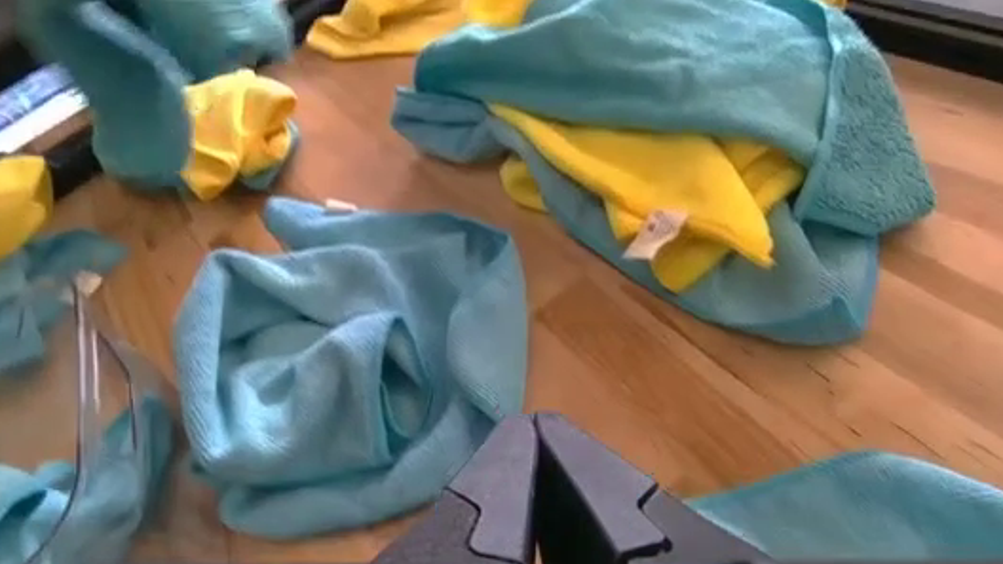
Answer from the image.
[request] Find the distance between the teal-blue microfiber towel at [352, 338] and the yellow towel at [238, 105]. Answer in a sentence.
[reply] Taking depth into account, the teal-blue microfiber towel at [352, 338] and the yellow towel at [238, 105] are 0.292 m apart.
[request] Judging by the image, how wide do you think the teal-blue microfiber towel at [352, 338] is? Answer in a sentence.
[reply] Width-wise, the teal-blue microfiber towel at [352, 338] comes in at 0.184 m.
